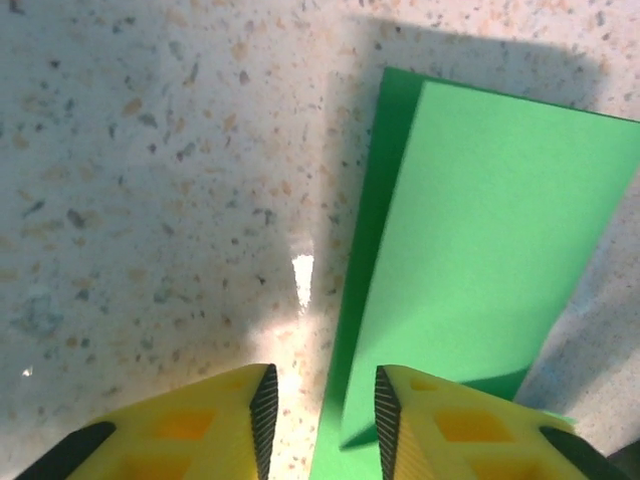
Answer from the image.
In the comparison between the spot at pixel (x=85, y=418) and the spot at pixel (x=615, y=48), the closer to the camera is the spot at pixel (x=85, y=418).
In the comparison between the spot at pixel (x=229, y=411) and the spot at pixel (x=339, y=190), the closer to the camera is the spot at pixel (x=229, y=411).
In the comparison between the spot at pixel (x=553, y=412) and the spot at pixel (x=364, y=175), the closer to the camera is the spot at pixel (x=364, y=175).
